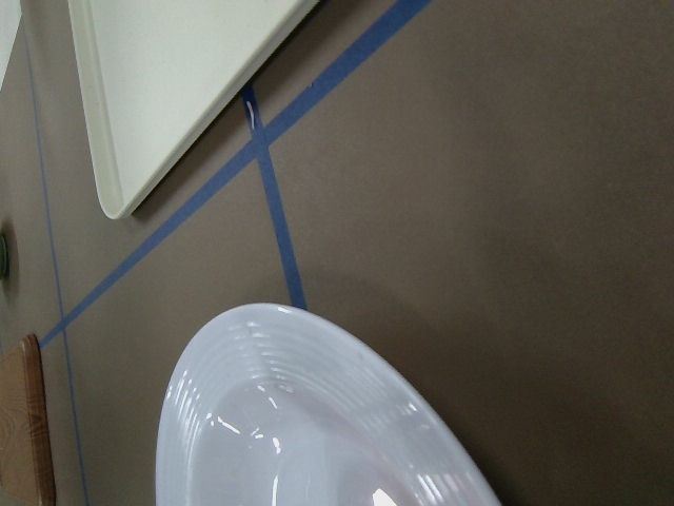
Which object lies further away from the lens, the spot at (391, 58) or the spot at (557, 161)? the spot at (391, 58)
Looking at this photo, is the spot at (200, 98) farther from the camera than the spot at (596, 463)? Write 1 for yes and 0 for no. 1
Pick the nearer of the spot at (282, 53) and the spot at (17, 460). the spot at (282, 53)
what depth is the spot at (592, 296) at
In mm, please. 132 mm
